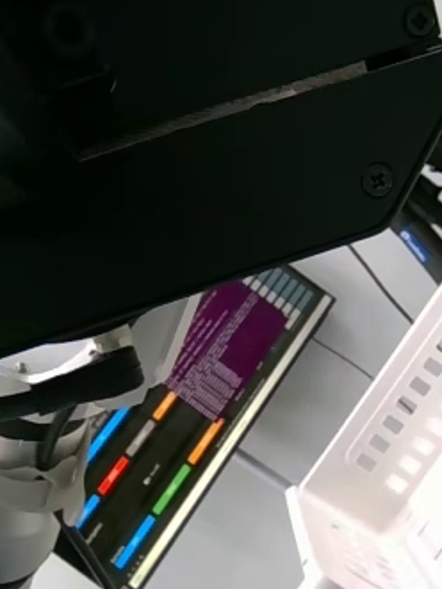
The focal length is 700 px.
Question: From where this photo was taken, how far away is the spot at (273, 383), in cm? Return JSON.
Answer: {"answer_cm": 209.1}

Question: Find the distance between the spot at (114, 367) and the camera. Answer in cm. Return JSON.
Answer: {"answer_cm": 21.8}

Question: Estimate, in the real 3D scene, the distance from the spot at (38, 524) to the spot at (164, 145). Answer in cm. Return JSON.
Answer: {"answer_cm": 28.6}

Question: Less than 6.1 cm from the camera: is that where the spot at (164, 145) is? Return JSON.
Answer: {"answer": false}

